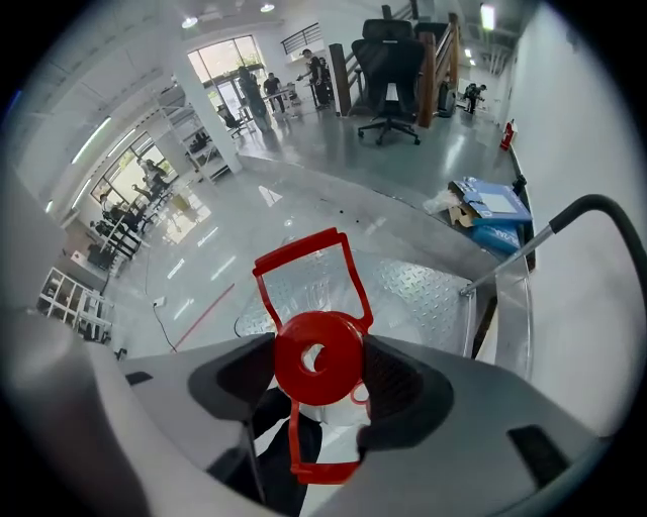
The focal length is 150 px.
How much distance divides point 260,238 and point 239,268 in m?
0.304

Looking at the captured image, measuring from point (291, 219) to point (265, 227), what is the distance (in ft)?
0.835

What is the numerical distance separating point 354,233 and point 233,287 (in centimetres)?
98.6

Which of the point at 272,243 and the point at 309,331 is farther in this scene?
the point at 272,243

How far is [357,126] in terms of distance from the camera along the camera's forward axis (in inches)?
63.99

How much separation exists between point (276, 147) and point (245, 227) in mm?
1182

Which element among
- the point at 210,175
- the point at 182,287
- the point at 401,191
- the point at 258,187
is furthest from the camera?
the point at 210,175

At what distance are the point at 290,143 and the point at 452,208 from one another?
191.3 cm

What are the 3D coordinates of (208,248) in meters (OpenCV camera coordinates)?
(-1.167, -0.112, 1.343)

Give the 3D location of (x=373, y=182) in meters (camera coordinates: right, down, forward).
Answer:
(0.325, -0.507, 0.907)

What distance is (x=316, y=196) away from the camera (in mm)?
1366

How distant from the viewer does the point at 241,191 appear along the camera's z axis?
1807 mm

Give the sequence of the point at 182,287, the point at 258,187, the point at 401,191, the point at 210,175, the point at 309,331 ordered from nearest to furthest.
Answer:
the point at 309,331 → the point at 401,191 → the point at 182,287 → the point at 258,187 → the point at 210,175

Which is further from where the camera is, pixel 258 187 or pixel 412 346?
pixel 258 187

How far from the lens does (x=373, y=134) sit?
54.68 inches

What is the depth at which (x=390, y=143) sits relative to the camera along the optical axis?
1.214 m

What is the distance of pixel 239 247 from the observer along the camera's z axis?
1.251 metres

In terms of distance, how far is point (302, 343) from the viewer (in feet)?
0.281

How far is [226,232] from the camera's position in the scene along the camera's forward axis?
4.608ft

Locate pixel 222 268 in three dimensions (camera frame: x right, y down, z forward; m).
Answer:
(-0.856, 0.070, 1.166)

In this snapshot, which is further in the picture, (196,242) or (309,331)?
(196,242)

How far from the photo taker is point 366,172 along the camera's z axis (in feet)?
3.224

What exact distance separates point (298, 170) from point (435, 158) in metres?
1.205
